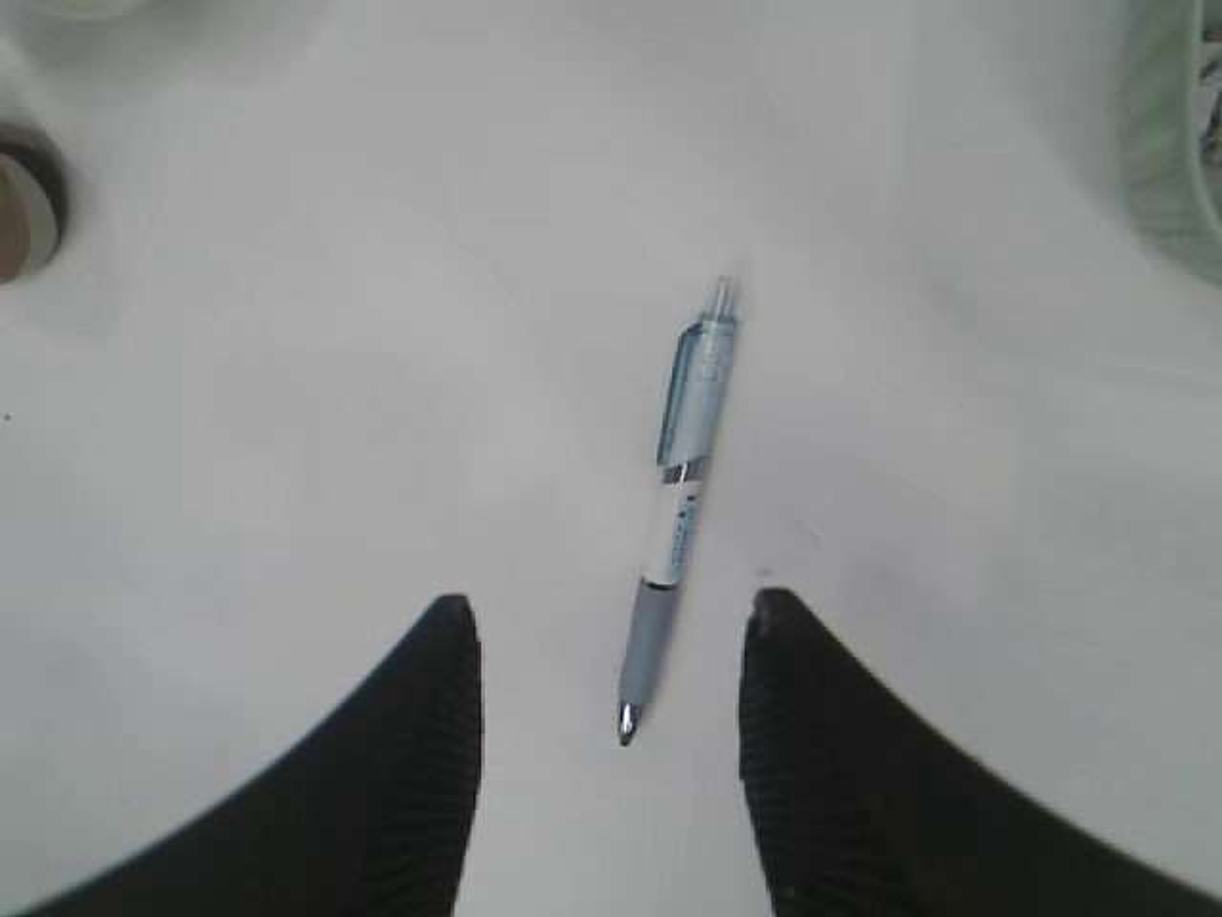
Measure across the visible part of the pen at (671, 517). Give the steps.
Real span ≈ 15.2 cm
Edges: (626, 746), (719, 279)
Span in pixels = √((719 − 626)² + (746 − 279)²) = 476 px
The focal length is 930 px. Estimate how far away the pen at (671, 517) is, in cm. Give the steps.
Depth = focal length × real span / span in pixels = 930 × 15.2 / 476 = 29.7 cm
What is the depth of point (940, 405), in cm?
27.1
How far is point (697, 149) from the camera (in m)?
0.279
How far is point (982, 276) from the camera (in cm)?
26.4
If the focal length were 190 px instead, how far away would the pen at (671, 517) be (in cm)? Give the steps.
Depth = focal length × real span / span in pixels = 190 × 15.2 / 476 = 6.1 cm
